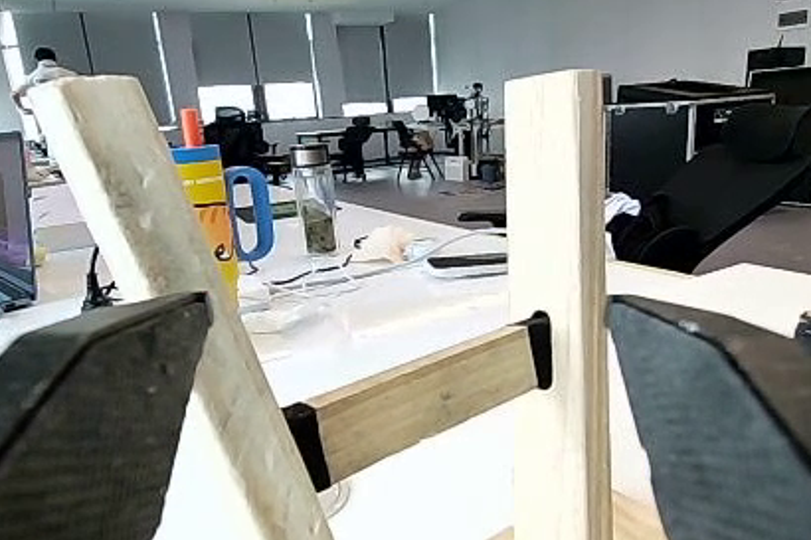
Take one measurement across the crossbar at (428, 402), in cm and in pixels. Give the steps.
Real size ≈ 2.6 cm
Edge pixels: (413, 361), (439, 432)
Apparent size = √((439 - 413)² + (432 - 361)²) = 76 px
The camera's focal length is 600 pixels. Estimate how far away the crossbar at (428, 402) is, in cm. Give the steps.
Distance from the camera = focal length × real size / apparent size = 600 × 2.6 / 76 = 20.5 cm
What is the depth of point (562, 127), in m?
0.219
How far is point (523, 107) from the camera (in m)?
0.230
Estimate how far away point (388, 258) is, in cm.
91.8
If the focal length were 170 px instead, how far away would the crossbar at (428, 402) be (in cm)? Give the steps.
Distance from the camera = focal length × real size / apparent size = 170 × 2.6 / 76 = 5.8 cm
